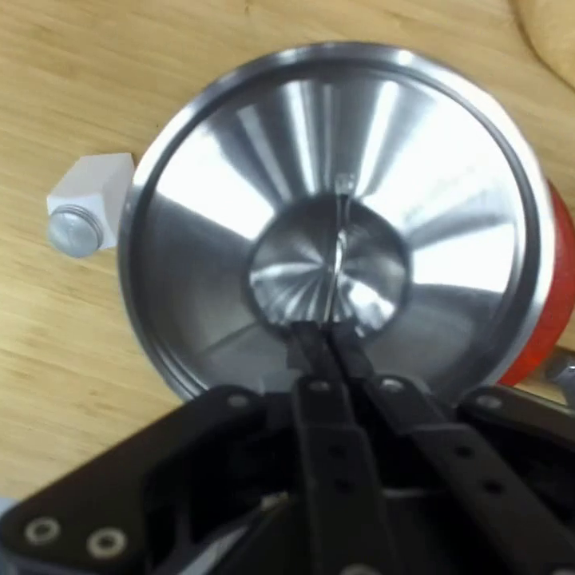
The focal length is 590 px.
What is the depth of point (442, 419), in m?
0.11
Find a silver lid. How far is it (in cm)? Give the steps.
Pixel: (73, 228)
Edges: (47, 231), (101, 231)
Size in pixels = 101 - 47 = 54 px
Actual size ≈ 3.2 cm
Distance = focal length · actual size / size in pixels = 590 · 3.2 / 54 = 35.0 cm
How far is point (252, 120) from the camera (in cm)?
17.4
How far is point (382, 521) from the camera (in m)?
0.08
